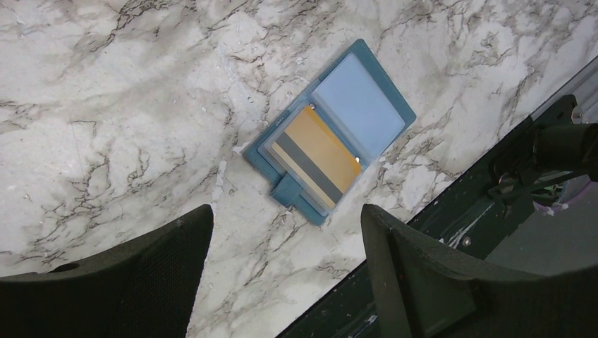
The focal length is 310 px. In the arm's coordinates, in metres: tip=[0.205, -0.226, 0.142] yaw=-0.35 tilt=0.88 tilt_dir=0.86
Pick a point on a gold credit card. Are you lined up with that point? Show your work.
Gold credit card: at (308, 147)
Going straight down, the gripper lands at: (233, 184)
Offset right in the image: about 0.065 m
Offset up in the image: about 0.032 m
Image right, in the arm's axes = (cos(yaw), sin(yaw)) = (cos(-0.35), sin(-0.35)) = (0.939, -0.343)
Image up, in the arm's axes = (-sin(yaw), cos(yaw)) = (0.343, 0.939)
Move = offset right * image right + offset up * image up = 0.065 * (0.939, -0.343) + 0.032 * (0.343, 0.939) = (0.072, 0.008) m
Goal = tip + move = (0.205, -0.226) + (0.072, 0.008) = (0.277, -0.218) m
Distance to move = sqrt(0.072^2 + 0.008^2) = 0.072 m
Lined up (within 0.02 m)? 0.072 >= 0.02, so no
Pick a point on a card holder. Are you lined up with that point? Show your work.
Card holder: at (350, 114)
Going straight down, the gripper lands at: (233, 184)
Offset right in the image: about 0.110 m
Offset up in the image: about 0.065 m
Image right, in the arm's axes = (cos(yaw), sin(yaw)) = (cos(-0.35), sin(-0.35)) = (0.939, -0.343)
Image up, in the arm's axes = (-sin(yaw), cos(yaw)) = (0.343, 0.939)
Move = offset right * image right + offset up * image up = 0.110 * (0.939, -0.343) + 0.065 * (0.343, 0.939) = (0.126, 0.023) m
Goal = tip + move = (0.205, -0.226) + (0.126, 0.023) = (0.331, -0.203) m
Distance to move = sqrt(0.126^2 + 0.023^2) = 0.128 m
Lined up (within 0.02 m)? 0.128 >= 0.02, so no
